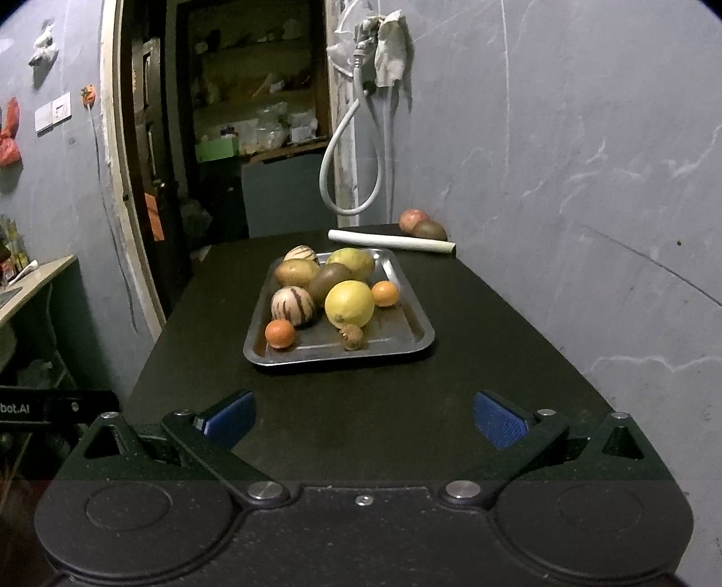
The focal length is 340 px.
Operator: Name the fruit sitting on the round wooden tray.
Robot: The tray is rectangular and metal; it holds mixed fruit.
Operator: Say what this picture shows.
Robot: A robot gripper faces a dark table holding a metal tray of assorted fruit, with a white rod and two more round items behind it.
Operator: Say which is more distant from the camera: the kiwi seen at <353, 336> or the point seen at <324, 180>.
Robot: the point seen at <324, 180>
Operator: Depth estimate for point <653, 252>, please.
Robot: 7.8in
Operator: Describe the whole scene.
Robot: A black gripper with blue pads points along a dark table toward a metal tray of yellow, orange, brown and striped fruit. Behind the tray lie a white rod and two round fruit-like items, near a worn grey wall where a looped white tube hangs. An open doorway at the back leads to a dim room with cluttered shelves.
Operator: Along the viewing direction, how far away is the yellow lemon seen at <349, 303>?
Robot: 14.2in
Operator: From where this photo was taken, how far away is the metal tray seen at <406, 341>?
Robot: 14.5in
